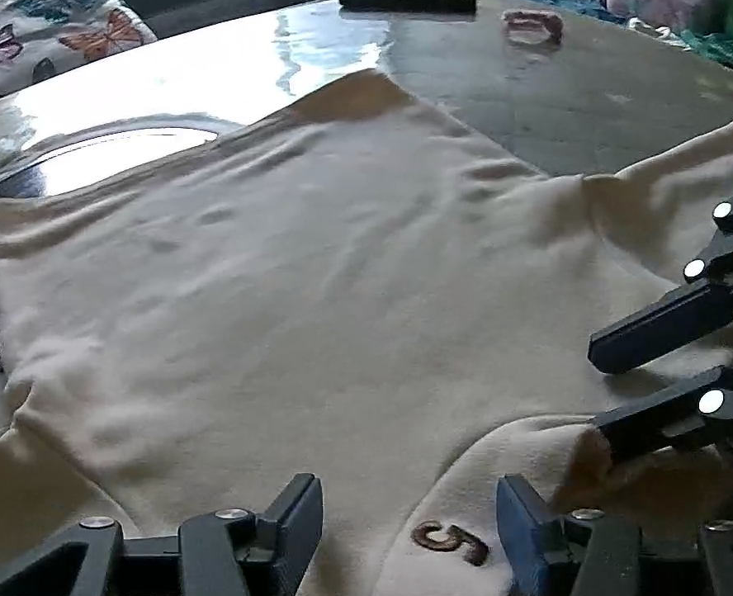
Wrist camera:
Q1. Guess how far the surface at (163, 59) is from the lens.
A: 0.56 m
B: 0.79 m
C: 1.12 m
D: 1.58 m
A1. A: 0.56 m

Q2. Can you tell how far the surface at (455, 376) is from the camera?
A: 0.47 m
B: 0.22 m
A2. B: 0.22 m

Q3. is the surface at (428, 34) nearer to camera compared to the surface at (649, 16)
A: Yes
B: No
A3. A: Yes

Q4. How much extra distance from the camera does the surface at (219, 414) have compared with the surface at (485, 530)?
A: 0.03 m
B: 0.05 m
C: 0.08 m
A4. B: 0.05 m

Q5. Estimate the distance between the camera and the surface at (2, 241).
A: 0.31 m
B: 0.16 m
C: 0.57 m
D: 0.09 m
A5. A: 0.31 m

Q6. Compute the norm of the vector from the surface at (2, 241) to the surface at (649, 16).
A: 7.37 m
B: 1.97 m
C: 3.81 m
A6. B: 1.97 m

